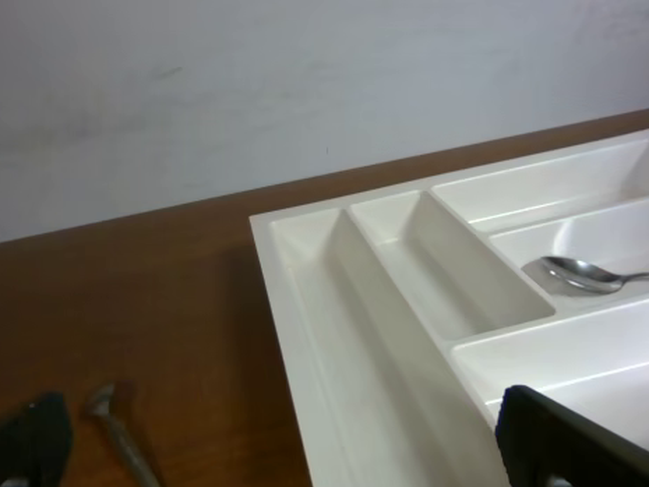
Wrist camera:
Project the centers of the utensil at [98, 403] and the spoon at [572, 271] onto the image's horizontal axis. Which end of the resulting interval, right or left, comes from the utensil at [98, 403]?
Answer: Left.
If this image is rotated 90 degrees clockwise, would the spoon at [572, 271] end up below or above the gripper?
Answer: Below.
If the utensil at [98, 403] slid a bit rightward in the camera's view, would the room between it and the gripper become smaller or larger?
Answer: Smaller.
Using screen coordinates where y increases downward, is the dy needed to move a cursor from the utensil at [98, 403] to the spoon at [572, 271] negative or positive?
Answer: Negative.
